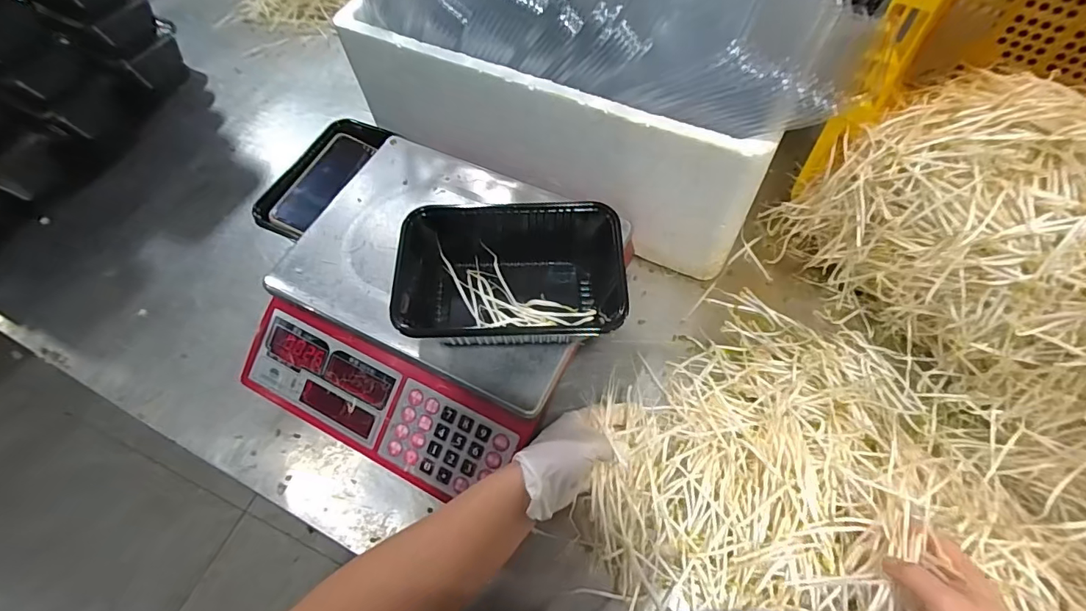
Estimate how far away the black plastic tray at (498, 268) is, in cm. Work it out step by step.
Edges: (393, 274), (626, 268)
True size ≈ 19.8 cm
Size in the image = √((626 - 393)² + (274 - 268)²) = 233 px
Focal length ≈ 500 px
Distance from the camera = focal length · true size / size in the image = 500 · 19.8 / 233 = 42.5 cm
